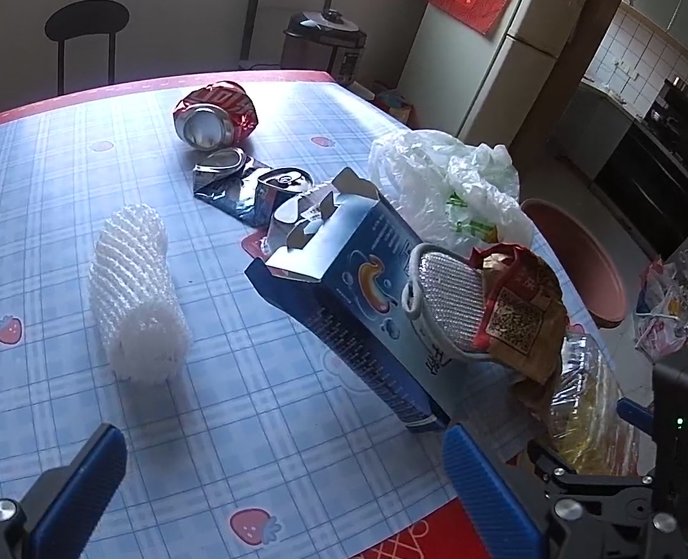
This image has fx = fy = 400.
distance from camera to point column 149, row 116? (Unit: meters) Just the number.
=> 0.4
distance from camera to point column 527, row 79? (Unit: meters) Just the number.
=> 1.5
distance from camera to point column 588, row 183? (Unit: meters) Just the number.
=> 2.9
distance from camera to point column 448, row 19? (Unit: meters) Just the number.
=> 1.4
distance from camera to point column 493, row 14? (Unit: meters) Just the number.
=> 1.3
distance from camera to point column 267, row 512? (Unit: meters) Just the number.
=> 0.2
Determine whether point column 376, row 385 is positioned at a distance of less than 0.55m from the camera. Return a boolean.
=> true
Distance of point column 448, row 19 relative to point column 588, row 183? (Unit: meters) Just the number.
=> 2.2
